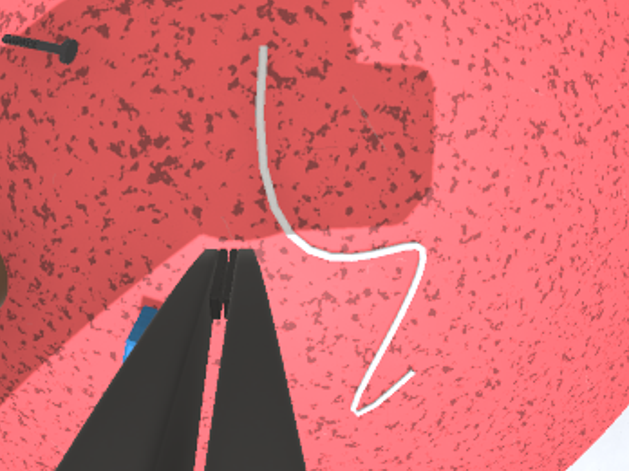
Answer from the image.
Measured point to point, point [286, 89] and the bolt at pixel [65, 51] are 3.1 in apart.
The bolt at pixel [65, 51] lies at roughly 4.0 in from the camera.
Between point [286, 89] and point [396, 350], the one lying at greater depth is point [396, 350].
